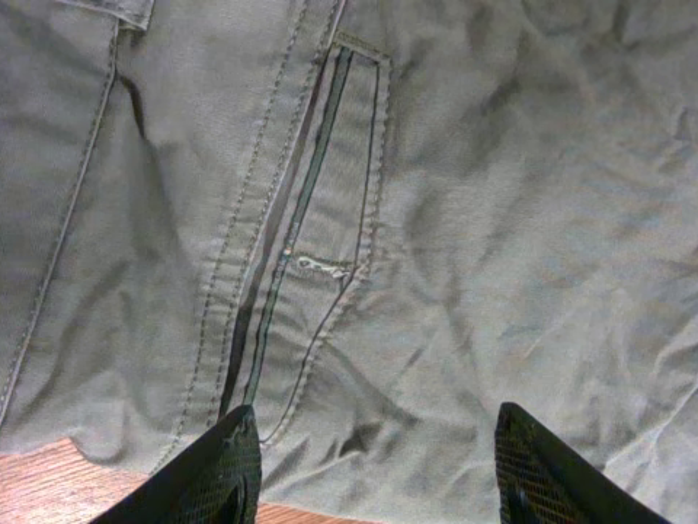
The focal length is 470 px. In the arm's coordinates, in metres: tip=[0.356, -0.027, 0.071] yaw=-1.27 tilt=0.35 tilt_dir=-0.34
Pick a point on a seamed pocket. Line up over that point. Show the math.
Seamed pocket: pixel (314, 249)
Going straight down, the gripper lands at: (332, 320)
Error right in the image ≈ -0.005 m
Error up in the image ≈ 0.025 m
Image right, in the arm's axes = (cos(yaw), sin(yaw)) = (cos(-1.27), sin(-1.27)) = (0.296, -0.955)
Image up, in the arm's axes = (-sin(yaw), cos(yaw)) = (0.955, 0.296)
Move = error right × image right + error up × image up = -0.005 × (0.296, -0.955) + 0.025 × (0.955, 0.296) = (0.022, 0.012) m
New position = tip + move = (0.356, -0.027) + (0.022, 0.012) = (0.378, -0.015) m
Distance to move = √(0.022² + 0.012²) = 0.025 m
Already lined up (within 0.02 m)? 0.025 ≥ 0.02, so no
